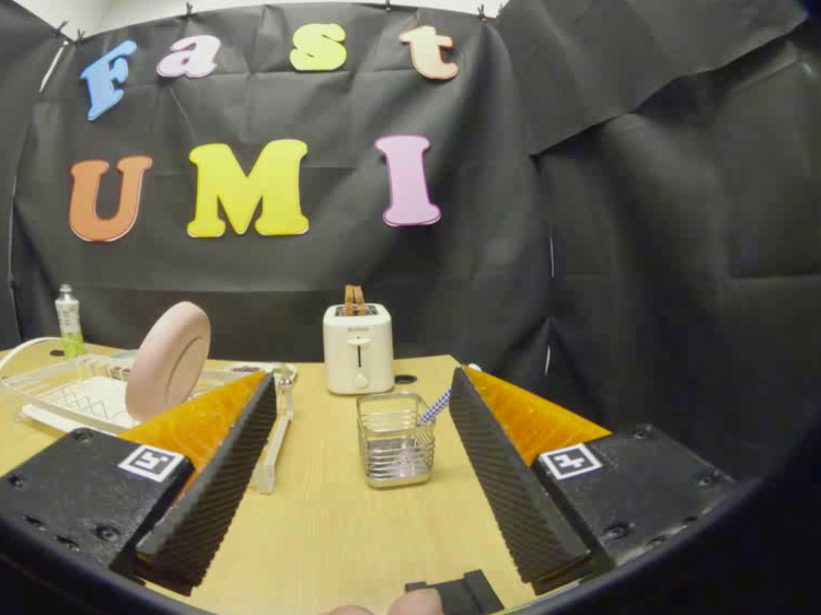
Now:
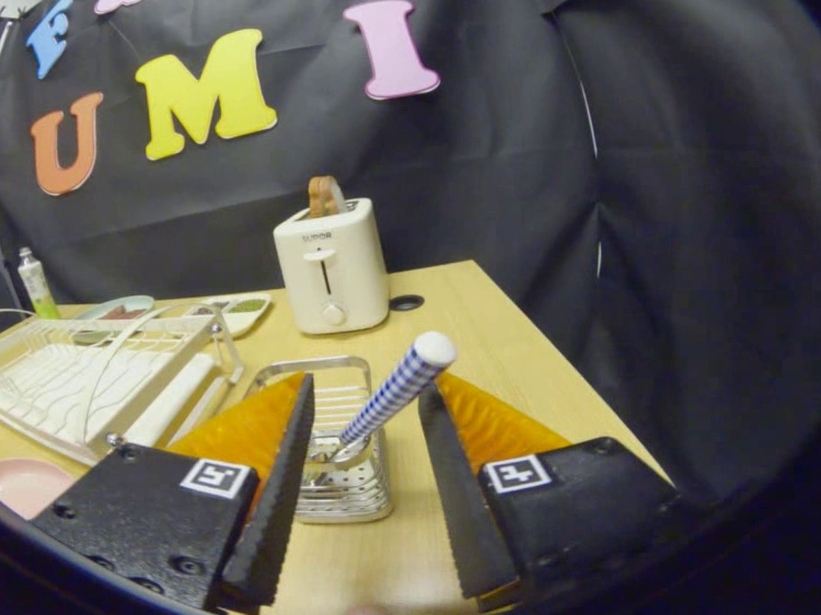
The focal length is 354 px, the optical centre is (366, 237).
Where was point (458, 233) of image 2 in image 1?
[438, 335]
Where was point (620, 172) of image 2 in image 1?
[570, 290]
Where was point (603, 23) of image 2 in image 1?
[577, 169]
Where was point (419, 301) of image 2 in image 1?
[413, 379]
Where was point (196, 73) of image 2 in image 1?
[245, 170]
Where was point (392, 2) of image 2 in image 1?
[414, 138]
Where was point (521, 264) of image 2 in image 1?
[485, 359]
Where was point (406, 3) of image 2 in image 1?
[425, 141]
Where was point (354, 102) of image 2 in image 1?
[372, 224]
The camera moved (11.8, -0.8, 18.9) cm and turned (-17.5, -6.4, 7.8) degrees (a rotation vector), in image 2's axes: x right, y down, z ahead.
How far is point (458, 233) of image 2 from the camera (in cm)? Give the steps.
In image 1: (438, 335)
Lens distortion: too large to triangulate
Depth ≈ 74.3 cm
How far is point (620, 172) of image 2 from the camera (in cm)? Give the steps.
In image 1: (570, 290)
Lens distortion: too large to triangulate
Depth ≈ 60.1 cm
